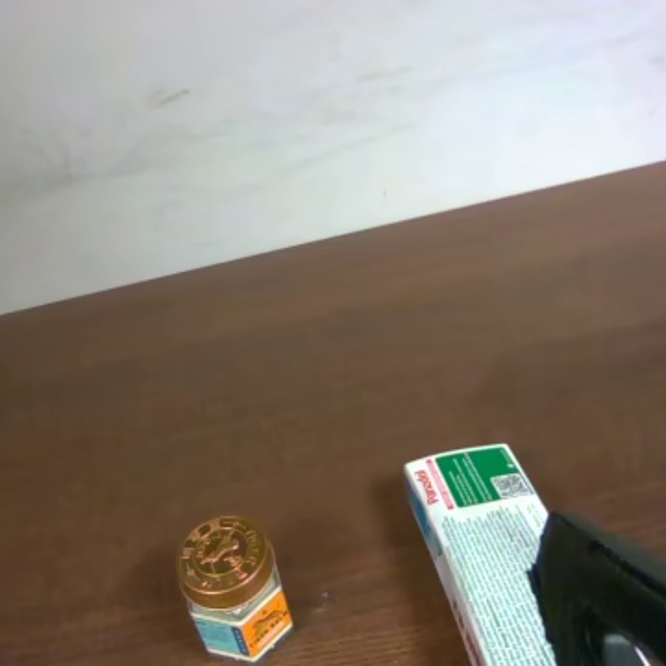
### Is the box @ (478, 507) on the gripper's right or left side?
That's right.

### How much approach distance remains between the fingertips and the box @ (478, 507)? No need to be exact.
13 cm ahead.

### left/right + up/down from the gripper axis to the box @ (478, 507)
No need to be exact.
Move the gripper 10 cm to the right and 11 cm down.

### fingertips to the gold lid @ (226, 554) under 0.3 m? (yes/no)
yes

